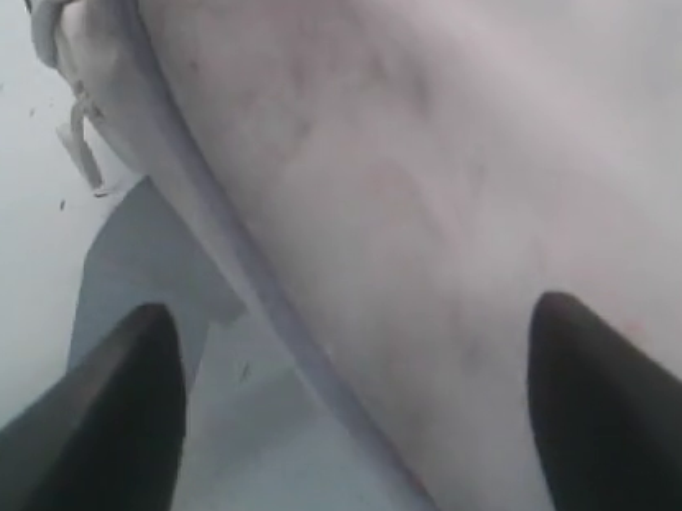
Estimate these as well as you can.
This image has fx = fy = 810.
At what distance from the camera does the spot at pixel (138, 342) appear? 10.8 cm
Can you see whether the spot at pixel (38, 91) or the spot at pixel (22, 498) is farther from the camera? the spot at pixel (38, 91)
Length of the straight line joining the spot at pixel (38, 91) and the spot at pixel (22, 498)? 27.9 cm
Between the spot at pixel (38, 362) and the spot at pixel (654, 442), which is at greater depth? the spot at pixel (38, 362)
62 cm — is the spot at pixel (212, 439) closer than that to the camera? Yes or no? yes
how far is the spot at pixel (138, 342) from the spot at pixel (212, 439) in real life 19.6 cm
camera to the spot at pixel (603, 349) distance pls 10.1 cm
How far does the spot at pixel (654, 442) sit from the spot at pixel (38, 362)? 26.4 cm
